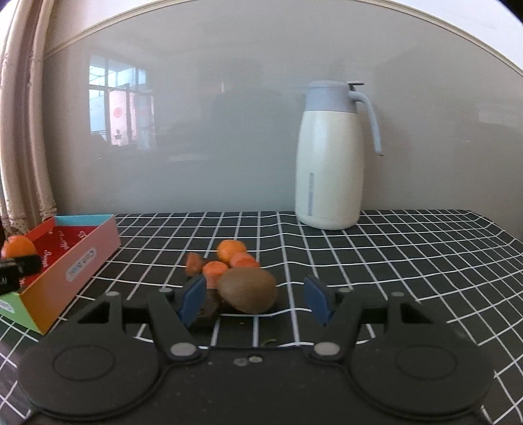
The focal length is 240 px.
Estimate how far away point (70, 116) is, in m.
0.472
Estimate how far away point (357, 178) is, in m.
0.389
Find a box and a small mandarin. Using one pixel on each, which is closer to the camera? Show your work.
Box: pixel (82, 258), depth ~ 26.1 cm
Small mandarin: pixel (231, 249), depth ~ 30.4 cm
Compare the depths: 26.1 < 30.4
Answer: box
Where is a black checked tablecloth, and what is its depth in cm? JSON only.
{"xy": [392, 262], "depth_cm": 31.0}
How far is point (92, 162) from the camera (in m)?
0.516
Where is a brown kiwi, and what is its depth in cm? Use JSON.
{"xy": [247, 288], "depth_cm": 21.9}
